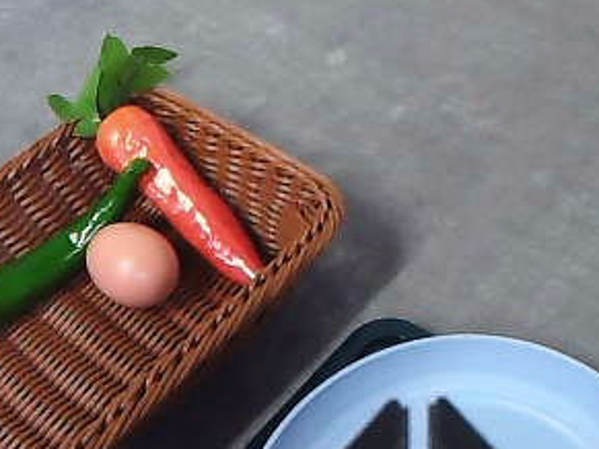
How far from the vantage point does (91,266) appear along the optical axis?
0.52 meters

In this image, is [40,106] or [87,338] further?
[40,106]

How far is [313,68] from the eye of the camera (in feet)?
2.22

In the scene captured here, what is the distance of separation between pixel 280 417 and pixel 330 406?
0.117 ft

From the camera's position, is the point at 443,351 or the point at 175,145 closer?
the point at 443,351

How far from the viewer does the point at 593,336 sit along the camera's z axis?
1.574 feet

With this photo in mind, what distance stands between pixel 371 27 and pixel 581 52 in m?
0.16

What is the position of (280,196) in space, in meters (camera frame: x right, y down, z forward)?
(-0.010, -0.016, 0.528)

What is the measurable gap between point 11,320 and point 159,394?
14.4 centimetres

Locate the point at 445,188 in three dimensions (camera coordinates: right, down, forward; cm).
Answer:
(9.1, -2.2, 57.3)

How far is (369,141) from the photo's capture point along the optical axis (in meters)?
0.61

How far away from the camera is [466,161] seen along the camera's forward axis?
58.5cm

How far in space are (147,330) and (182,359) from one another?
0.08 m

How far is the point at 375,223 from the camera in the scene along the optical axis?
56.4 centimetres

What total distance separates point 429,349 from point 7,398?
22.4cm

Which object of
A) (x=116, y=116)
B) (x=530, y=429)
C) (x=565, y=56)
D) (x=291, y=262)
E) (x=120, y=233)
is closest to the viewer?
(x=530, y=429)

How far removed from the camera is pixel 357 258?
1.794 feet

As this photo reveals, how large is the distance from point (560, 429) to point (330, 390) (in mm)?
112

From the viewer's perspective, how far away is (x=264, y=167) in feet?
1.74

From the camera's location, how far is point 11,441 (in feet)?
1.62

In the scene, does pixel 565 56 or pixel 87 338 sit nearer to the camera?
pixel 87 338

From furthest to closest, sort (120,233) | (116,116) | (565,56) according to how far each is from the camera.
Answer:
1. (565,56)
2. (116,116)
3. (120,233)

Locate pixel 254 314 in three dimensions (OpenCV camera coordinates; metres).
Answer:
(-0.022, 0.045, 0.469)
